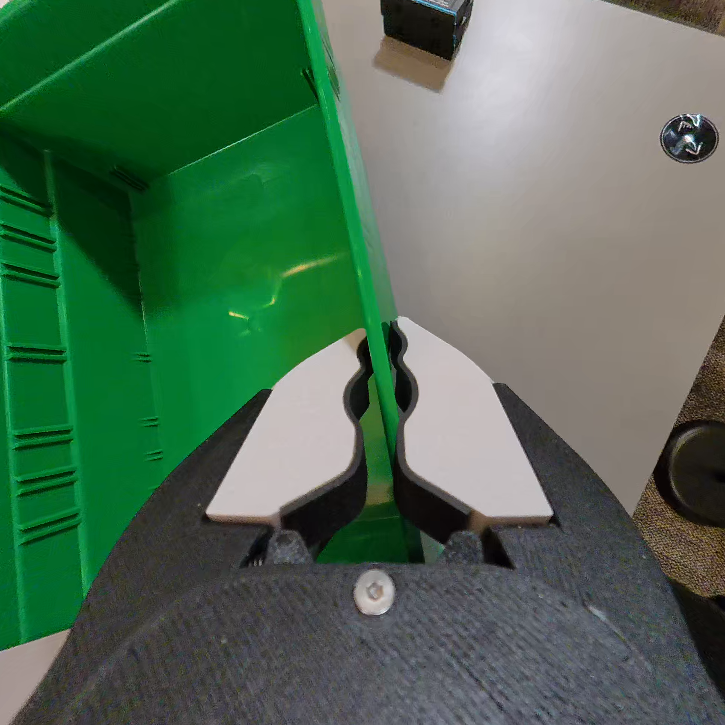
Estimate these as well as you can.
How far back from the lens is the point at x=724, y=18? The point at x=724, y=18 sits about 87.3 cm away.
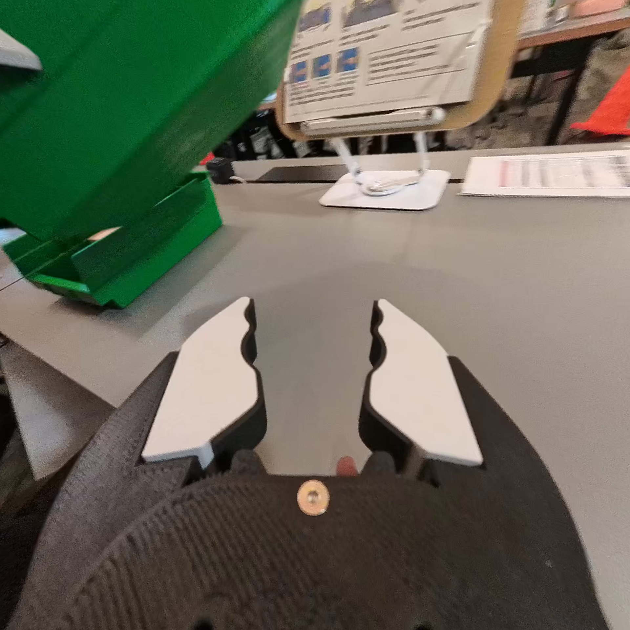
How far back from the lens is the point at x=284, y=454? The point at x=284, y=454 sits about 22.3 cm away.
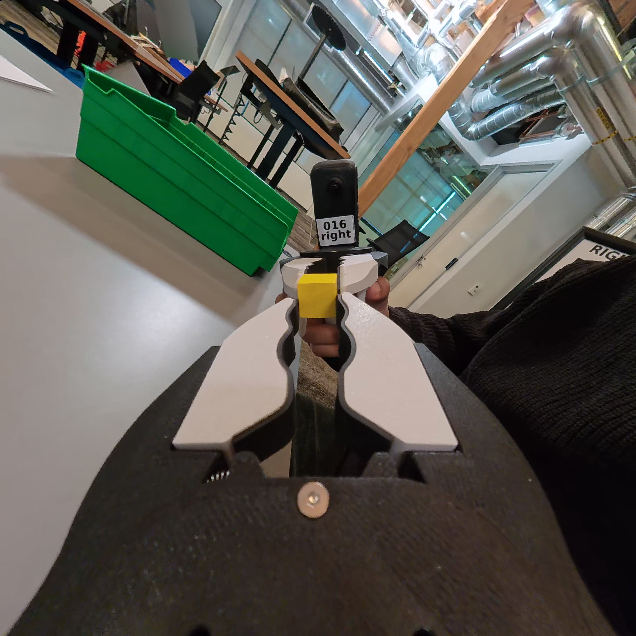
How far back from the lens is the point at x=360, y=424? The point at x=360, y=424 sits about 6.8 cm away.
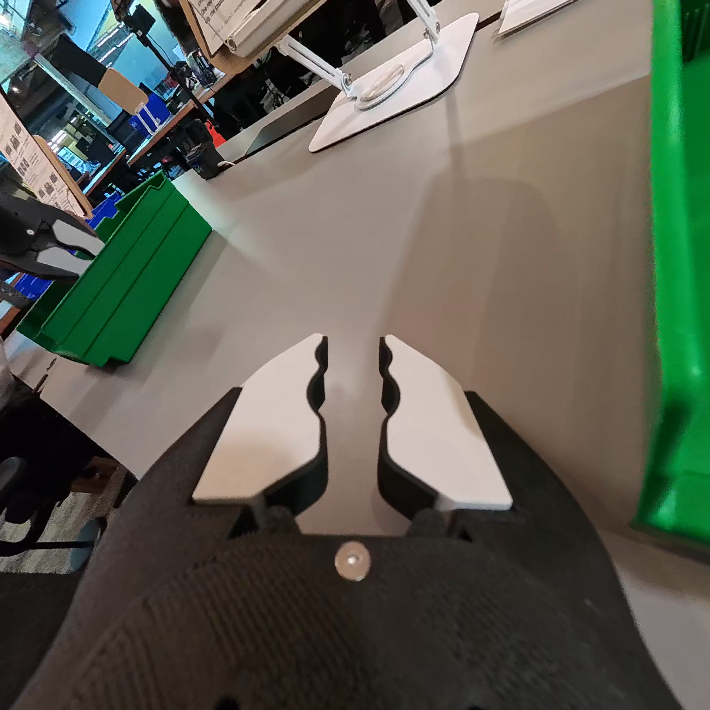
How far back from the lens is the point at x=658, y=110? The point at x=658, y=110 sits about 6.7 cm away.
